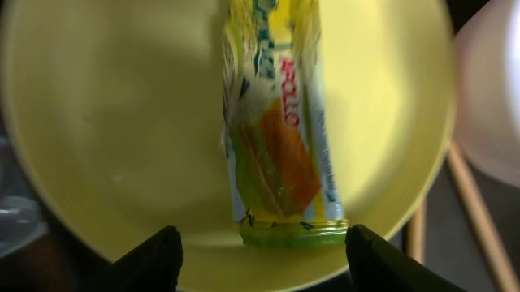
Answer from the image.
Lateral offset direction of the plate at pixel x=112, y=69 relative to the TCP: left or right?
Left
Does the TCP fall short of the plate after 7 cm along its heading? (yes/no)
No
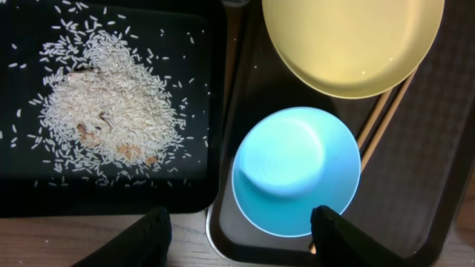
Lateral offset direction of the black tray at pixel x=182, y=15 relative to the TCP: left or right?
Left
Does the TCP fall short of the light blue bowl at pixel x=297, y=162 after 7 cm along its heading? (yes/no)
Yes
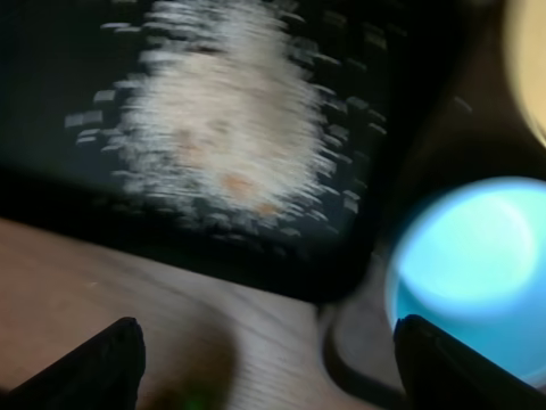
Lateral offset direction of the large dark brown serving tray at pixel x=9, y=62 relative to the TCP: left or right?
Left
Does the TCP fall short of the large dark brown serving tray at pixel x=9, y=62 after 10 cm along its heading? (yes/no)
Yes
